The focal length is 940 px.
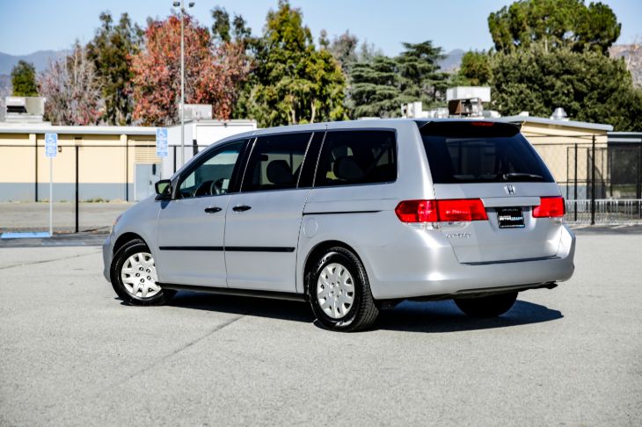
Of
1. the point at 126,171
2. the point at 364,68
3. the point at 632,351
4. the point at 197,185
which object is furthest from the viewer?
the point at 364,68

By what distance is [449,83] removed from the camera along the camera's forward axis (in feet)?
238

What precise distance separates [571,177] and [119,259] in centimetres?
2795

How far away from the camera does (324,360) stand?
6965mm

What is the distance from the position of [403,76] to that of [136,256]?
6377cm

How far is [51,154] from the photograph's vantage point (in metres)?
22.5

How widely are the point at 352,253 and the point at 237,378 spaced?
6.68 ft

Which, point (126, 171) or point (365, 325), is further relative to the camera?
point (126, 171)

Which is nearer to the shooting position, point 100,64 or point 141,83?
point 141,83

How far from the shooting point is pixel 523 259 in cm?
802

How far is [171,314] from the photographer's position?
9.53 m

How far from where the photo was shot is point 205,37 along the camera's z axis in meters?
66.6

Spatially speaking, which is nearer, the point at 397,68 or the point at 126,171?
the point at 126,171

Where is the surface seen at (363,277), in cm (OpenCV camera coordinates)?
(36, 54, 793)

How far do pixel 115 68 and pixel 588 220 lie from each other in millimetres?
56994

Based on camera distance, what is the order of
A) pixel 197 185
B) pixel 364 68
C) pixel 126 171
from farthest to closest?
pixel 364 68 → pixel 126 171 → pixel 197 185

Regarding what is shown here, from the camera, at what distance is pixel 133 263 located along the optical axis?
33.3ft

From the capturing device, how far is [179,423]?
515cm

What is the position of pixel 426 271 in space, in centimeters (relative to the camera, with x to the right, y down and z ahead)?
(86, 47, 762)

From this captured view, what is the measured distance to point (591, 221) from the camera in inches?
1081

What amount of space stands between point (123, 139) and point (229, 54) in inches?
821

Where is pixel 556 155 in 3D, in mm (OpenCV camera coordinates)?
(8757, -2144, 35094)

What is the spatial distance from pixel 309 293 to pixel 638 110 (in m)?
60.1
